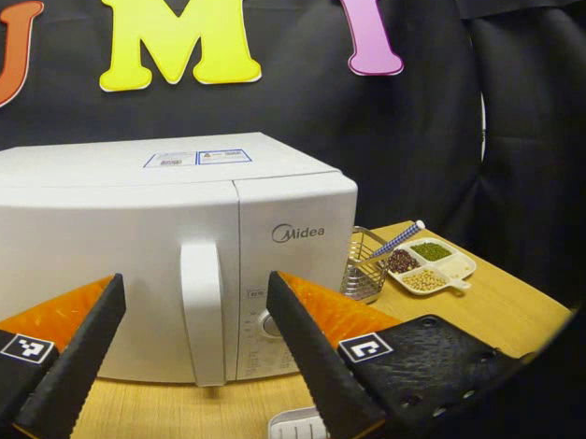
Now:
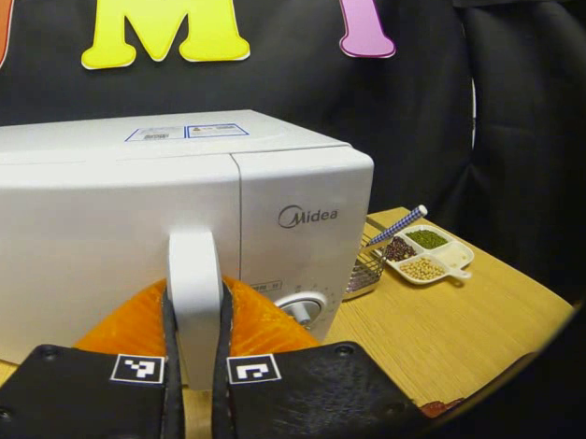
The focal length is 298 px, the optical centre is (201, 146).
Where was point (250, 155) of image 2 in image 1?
[249, 181]
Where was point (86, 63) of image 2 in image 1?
[104, 85]
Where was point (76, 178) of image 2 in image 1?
[104, 206]
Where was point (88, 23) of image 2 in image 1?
[105, 46]
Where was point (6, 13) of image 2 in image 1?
[25, 34]
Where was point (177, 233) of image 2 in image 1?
[187, 245]
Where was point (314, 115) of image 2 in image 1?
[325, 133]
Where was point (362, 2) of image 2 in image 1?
[369, 19]
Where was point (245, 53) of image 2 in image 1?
[256, 75]
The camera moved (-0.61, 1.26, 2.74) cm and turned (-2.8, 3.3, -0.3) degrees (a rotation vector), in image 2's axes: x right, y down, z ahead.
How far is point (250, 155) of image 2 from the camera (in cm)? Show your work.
Match in image 1: (249, 181)
Lens distortion: too large to triangulate
Estimated depth ≈ 13.7 cm
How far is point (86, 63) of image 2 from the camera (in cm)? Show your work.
Match in image 1: (104, 85)
Lens distortion: too large to triangulate
Estimated depth ≈ 55.7 cm
